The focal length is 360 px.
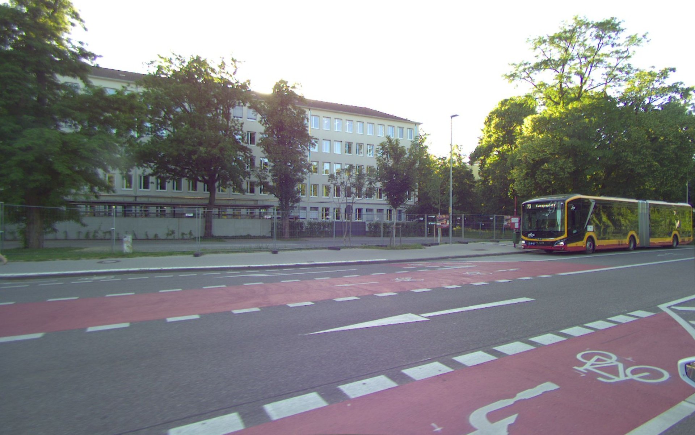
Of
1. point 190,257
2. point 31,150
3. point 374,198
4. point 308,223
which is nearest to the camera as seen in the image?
point 190,257

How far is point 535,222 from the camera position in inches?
855

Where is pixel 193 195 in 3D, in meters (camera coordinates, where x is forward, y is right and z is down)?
(45.68, -20.14, -3.03)

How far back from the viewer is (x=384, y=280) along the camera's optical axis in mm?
9140

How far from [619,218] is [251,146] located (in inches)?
1611

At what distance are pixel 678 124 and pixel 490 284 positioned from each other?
35656 millimetres

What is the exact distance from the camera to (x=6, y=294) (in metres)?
7.56

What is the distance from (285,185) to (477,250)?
22923 mm

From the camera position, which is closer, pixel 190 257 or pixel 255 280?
pixel 255 280

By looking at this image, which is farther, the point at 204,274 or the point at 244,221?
the point at 244,221

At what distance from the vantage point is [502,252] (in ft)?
61.1

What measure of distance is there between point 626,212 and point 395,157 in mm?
15347

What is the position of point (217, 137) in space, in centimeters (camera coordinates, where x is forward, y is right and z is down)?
(3099, -1157, -691)

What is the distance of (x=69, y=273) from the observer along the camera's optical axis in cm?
1133

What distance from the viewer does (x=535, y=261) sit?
14.1m

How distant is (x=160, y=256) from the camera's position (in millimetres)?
14405

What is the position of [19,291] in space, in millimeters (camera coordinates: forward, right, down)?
(7796, -7242, 1506)

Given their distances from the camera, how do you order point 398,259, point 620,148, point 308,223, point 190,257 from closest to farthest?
point 190,257
point 398,259
point 620,148
point 308,223

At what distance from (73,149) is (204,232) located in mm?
16458

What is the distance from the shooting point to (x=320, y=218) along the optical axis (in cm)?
5229

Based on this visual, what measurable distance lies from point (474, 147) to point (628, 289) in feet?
146

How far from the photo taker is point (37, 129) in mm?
17756

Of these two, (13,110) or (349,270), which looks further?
(13,110)
